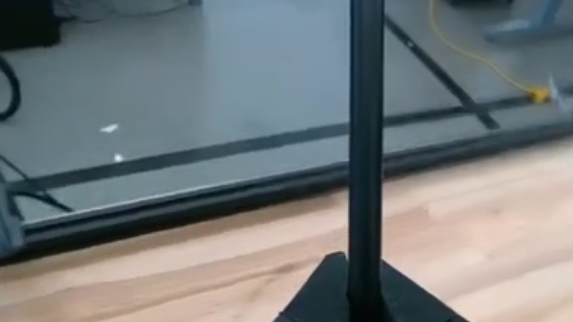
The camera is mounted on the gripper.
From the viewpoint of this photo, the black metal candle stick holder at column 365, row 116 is nine centimetres away.
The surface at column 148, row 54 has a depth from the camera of two hundred twenty-seven centimetres.
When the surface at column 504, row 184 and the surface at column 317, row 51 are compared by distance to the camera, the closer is the surface at column 504, row 184.
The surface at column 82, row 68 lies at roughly two hundred thirteen centimetres from the camera.
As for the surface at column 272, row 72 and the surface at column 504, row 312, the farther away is the surface at column 272, row 72.
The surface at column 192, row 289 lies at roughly thirty-five centimetres from the camera.
